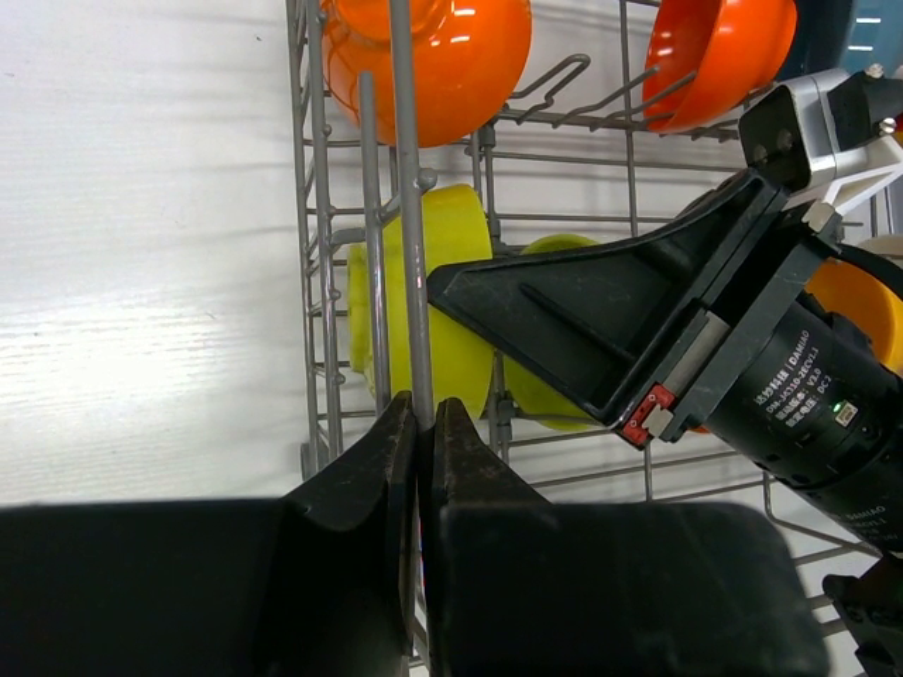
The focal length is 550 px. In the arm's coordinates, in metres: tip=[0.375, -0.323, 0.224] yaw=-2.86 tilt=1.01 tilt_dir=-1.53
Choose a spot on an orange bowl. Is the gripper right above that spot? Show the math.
Orange bowl: at (735, 43)
Spot straight below the gripper: (336, 397)
Gap right in the picture ≈ 0.183 m
Gap up in the picture ≈ 0.180 m
Picture right, in the arm's axes = (cos(yaw), sin(yaw)) = (cos(-2.86), sin(-2.86)) = (-0.961, -0.278)
Picture up, in the arm's axes = (-sin(yaw), cos(yaw)) = (0.278, -0.961)
Move = gap right * picture right + gap up * picture up = 0.183 * (-0.961, -0.278) + 0.180 * (0.278, -0.961) = (-0.126, -0.224) m
New position = tip + move = (0.375, -0.323) + (-0.126, -0.224) = (0.249, -0.547) m
Length of the move = sqrt((-0.126)^2 + (-0.224)^2) = 0.257 m
Lined up (within 0.02 m)? 0.257 >= 0.02, so no
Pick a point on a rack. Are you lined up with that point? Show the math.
Rack: at (615, 113)
Spot straight below the gripper: (336, 397)
Gap right in the picture ≈ 0.181 m
Gap up in the picture ≈ 0.189 m
Picture right, in the arm's axes = (cos(yaw), sin(yaw)) = (cos(-2.86), sin(-2.86)) = (-0.961, -0.278)
Picture up, in the arm's axes = (-sin(yaw), cos(yaw)) = (0.278, -0.961)
Move = gap right * picture right + gap up * picture up = 0.181 * (-0.961, -0.278) + 0.189 * (0.278, -0.961) = (-0.121, -0.232) m
New position = tip + move = (0.375, -0.323) + (-0.121, -0.232) = (0.254, -0.555) m
Length of the move = sqrt((-0.121)^2 + (-0.232)^2) = 0.262 m
Lined up (within 0.02 m)? 0.262 >= 0.02, so no
